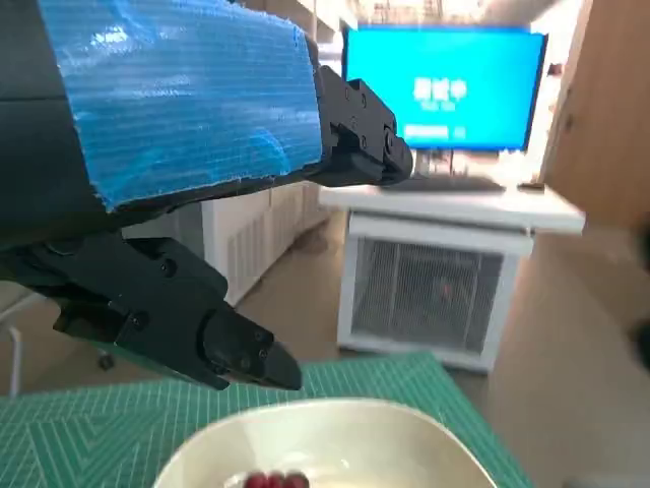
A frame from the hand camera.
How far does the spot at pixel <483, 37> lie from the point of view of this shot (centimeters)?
119.9 centimeters
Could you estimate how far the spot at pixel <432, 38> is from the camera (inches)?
47.6 inches
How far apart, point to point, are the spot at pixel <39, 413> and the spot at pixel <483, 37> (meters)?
1.373 meters
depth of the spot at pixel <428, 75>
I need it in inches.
48.9 inches
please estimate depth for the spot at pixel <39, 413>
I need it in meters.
0.380 meters
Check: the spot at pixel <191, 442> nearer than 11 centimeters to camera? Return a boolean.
False
